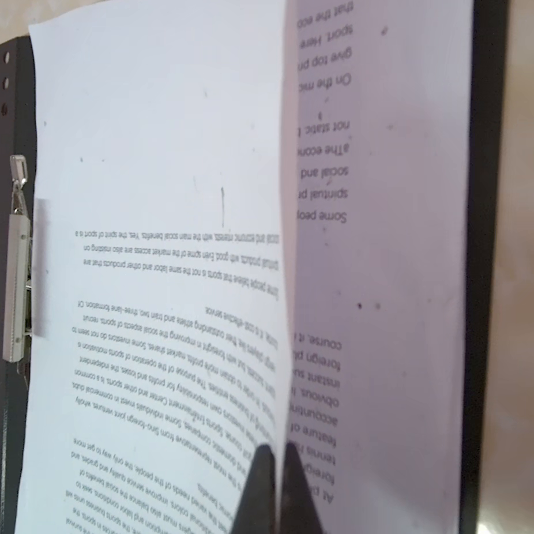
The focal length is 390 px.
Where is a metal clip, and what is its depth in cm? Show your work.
Pixel: (17, 305)
Edges: (15, 362), (23, 155)
Size in pixels = sqrt((23 - 15)^2 + (362 - 155)^2) = 207 px
True size ≈ 10.3 cm
Distance = focal length * true size / size in pixels = 390 * 10.3 / 207 = 19.4 cm
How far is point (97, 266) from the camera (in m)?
0.186
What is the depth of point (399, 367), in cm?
11.0
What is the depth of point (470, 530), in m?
0.105
